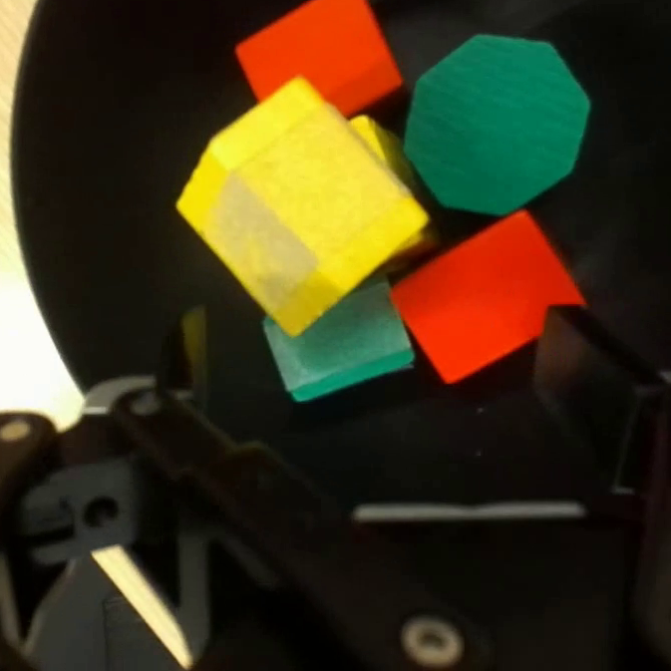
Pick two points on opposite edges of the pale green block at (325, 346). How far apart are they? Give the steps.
True size ≈ 3.2 cm
Edge pixels: (276, 364), (401, 319)
Size in pixels = √((401 - 276)² + (364 - 319)²) = 133 px
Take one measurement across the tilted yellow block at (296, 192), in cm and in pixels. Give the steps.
True size ≈ 4.2 cm
Edge pixels: (238, 118), (365, 279)
Size in pixels = √((365 - 238)² + (279 - 118)²) = 205 px
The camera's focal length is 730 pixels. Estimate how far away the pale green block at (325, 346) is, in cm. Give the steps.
Distance = focal length × true size / size in pixels = 730 × 3.2 / 133 = 17.6 cm
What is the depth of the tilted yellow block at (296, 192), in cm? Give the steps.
Distance = focal length × true size / size in pixels = 730 × 4.2 / 205 = 15.0 cm
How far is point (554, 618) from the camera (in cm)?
7.8
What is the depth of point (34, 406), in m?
0.268
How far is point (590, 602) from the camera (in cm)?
8.0
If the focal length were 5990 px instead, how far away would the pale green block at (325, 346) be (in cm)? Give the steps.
Distance = focal length × true size / size in pixels = 5990 × 3.2 / 133 = 144.1 cm
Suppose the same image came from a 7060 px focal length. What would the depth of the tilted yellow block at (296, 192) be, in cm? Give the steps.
Distance = focal length × true size / size in pixels = 7060 × 4.2 / 205 = 144.6 cm
